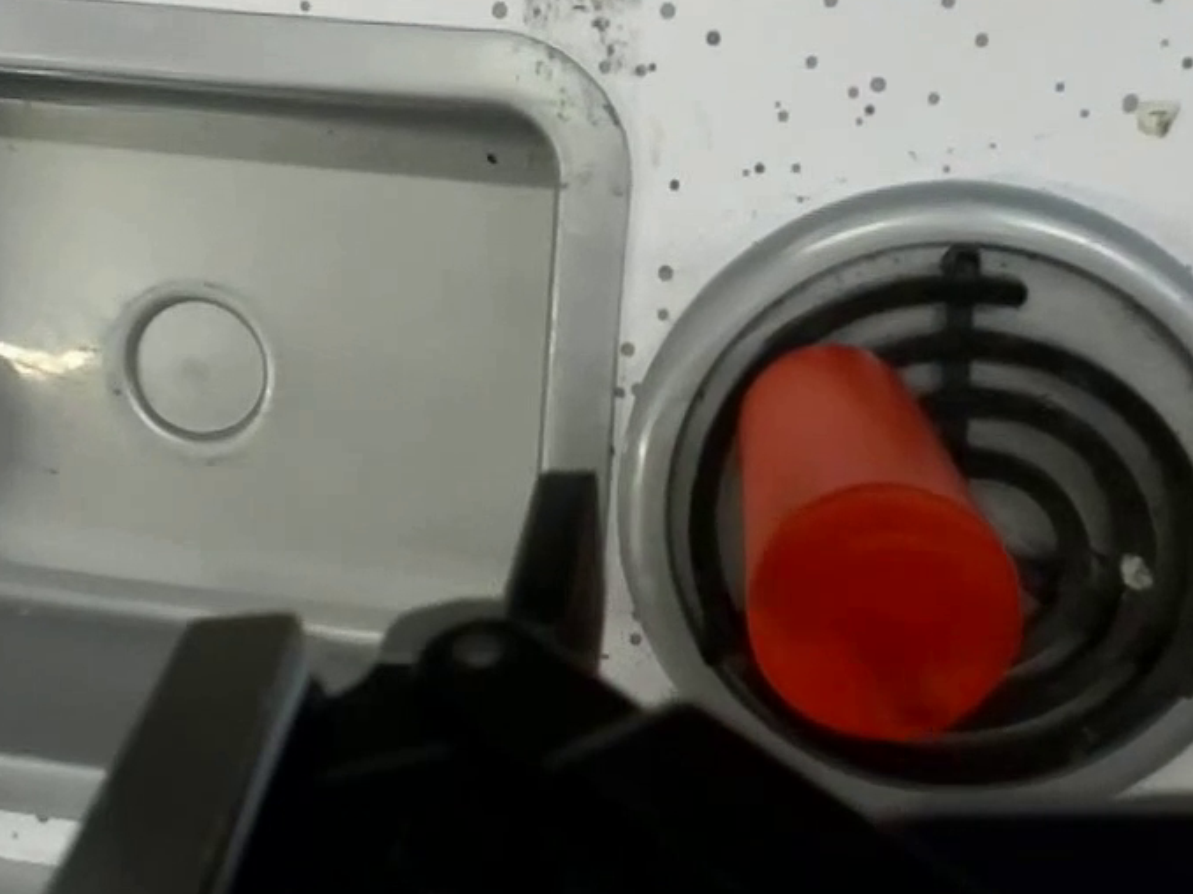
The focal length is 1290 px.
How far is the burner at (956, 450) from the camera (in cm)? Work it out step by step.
Physical size: about 12.2 cm
Opposite edges: (953, 787), (960, 187)
Size in pixels = sqrt((960 - 953)^2 + (787 - 187)^2) = 600 px
Depth = focal length * physical size / size in pixels = 1290 * 12.2 / 600 = 26.2 cm
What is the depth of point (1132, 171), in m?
0.253
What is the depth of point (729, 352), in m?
0.261
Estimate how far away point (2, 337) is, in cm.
34.9
